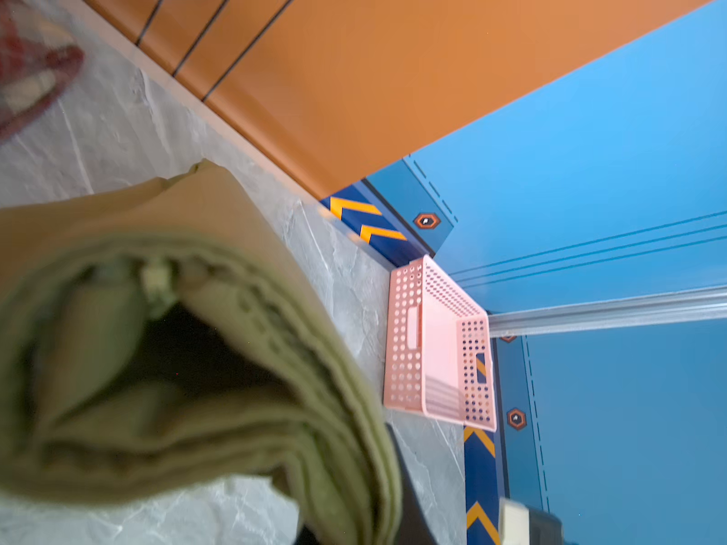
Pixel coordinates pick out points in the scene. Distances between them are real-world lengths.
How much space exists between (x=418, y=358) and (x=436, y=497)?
292mm

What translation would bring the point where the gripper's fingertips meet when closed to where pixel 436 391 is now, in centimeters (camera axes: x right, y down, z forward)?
(15.6, 18.9, 56.2)

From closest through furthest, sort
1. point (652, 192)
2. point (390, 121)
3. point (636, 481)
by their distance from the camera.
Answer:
1. point (390, 121)
2. point (652, 192)
3. point (636, 481)

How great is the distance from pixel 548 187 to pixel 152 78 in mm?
499

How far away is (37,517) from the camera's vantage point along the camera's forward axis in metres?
0.202

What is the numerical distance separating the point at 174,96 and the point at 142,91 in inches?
1.43

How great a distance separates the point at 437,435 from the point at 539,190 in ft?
1.563

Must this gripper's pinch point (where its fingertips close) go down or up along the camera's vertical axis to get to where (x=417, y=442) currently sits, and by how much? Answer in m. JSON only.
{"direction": "down", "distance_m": 0.243}

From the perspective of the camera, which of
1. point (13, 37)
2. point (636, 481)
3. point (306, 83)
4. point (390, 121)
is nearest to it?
point (13, 37)

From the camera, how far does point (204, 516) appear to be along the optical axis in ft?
0.911

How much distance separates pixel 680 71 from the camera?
0.942ft

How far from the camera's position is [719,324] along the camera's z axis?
23.45 inches

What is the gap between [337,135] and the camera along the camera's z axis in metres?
0.395

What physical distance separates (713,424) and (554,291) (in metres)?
0.325

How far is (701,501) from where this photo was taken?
0.530 metres

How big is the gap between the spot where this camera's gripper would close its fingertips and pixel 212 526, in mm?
284

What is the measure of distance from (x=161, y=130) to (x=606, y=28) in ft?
1.394

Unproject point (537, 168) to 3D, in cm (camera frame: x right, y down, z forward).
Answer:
(23.1, -12.9, 40.2)

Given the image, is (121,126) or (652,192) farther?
(652,192)

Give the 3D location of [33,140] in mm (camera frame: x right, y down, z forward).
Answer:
(-253, -95, 232)

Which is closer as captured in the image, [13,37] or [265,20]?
[13,37]

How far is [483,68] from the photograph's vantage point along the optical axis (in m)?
0.303

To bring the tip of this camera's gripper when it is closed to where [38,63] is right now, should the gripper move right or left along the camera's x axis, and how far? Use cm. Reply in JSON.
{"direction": "left", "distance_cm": 23.2}

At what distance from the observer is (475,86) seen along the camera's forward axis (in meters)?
0.320

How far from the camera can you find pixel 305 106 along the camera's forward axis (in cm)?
36.4

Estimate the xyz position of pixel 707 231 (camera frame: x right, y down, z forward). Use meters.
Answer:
(0.529, -0.059, 0.467)
